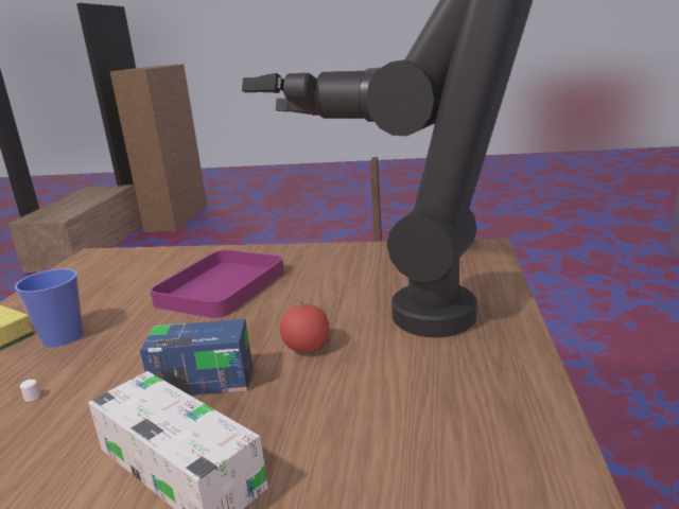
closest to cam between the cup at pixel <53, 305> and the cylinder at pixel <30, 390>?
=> cylinder
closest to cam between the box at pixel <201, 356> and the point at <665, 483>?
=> box at pixel <201, 356>
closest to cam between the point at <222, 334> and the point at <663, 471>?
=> point at <222, 334>
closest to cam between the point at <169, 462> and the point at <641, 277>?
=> point at <169, 462>
